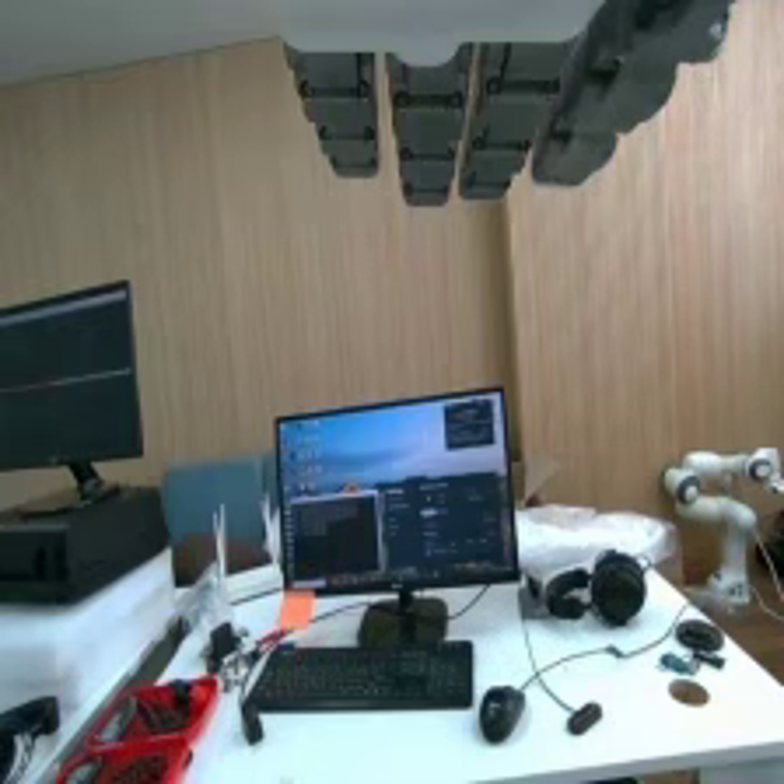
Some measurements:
Q1. What is the true length of the monitor at 404,495, not its size in pixels?
a: 9.6 inches b: 44.3 inches c: 20.7 inches d: 4.5 inches
A1. c

Q2. Quick one: depth of the dark keyboard at 428,677?
a: 148.4 inches b: 36.0 inches c: 301.4 inches d: 73.0 inches
A2. b

Q3. What distance separates the monitor at 404,495 from the camera?
a: 42.9 inches b: 25.3 inches
A3. a

